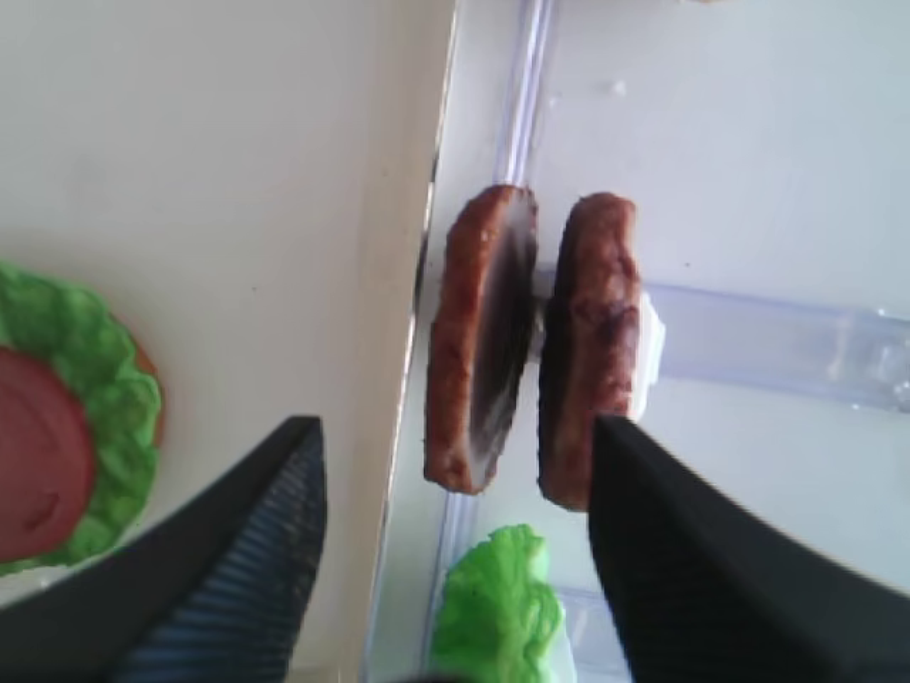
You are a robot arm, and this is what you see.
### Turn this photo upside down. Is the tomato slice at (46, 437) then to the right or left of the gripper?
right

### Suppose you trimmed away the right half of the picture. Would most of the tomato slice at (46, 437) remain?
yes

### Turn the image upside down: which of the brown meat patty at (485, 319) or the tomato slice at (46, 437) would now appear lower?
the brown meat patty

